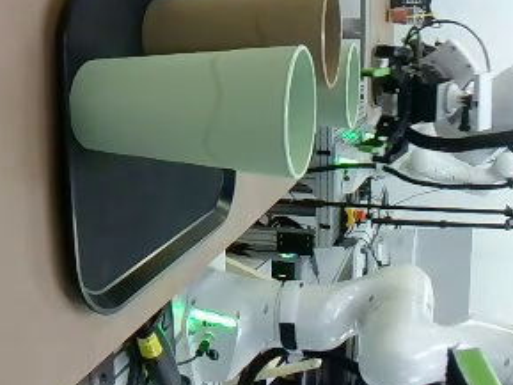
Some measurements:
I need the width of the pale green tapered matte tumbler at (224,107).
3 inches or so.
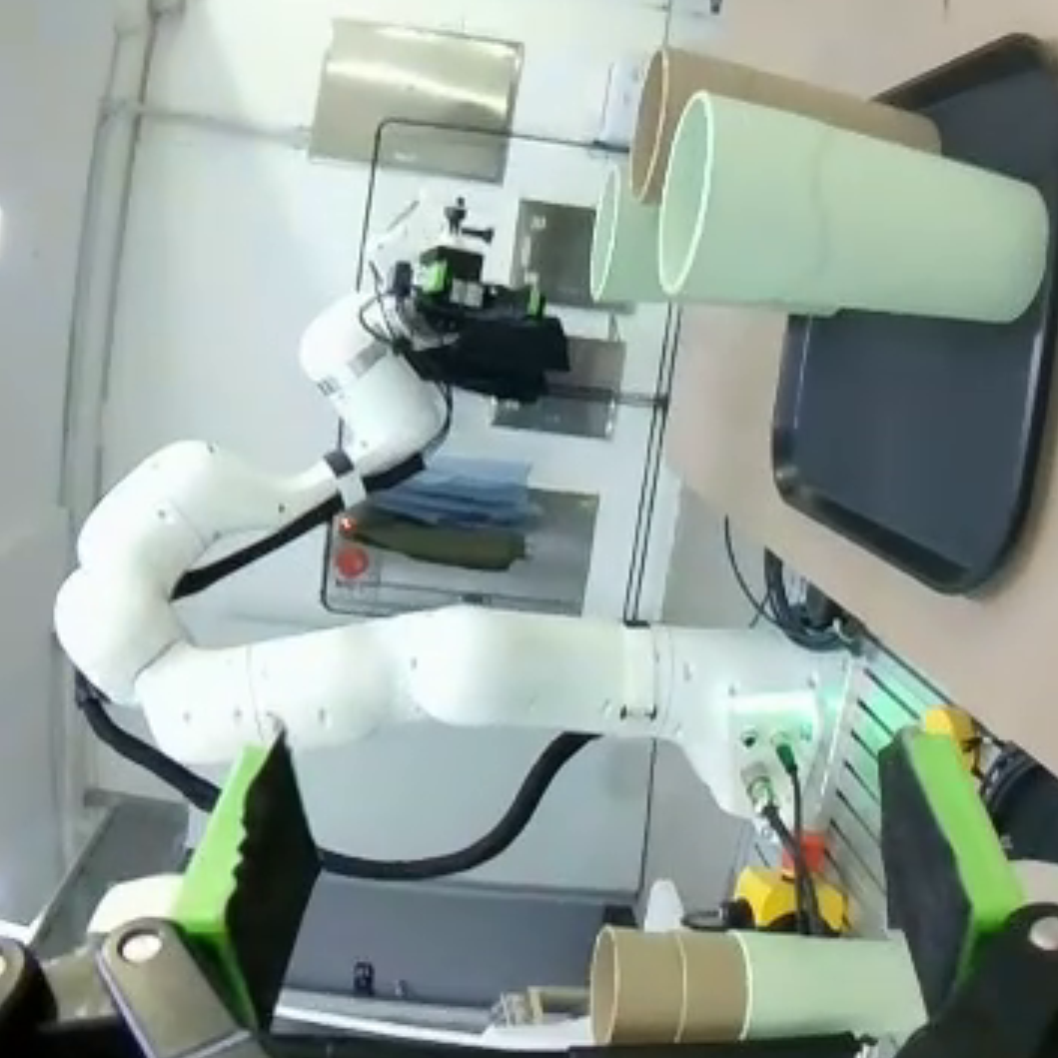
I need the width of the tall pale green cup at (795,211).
3 inches or so.
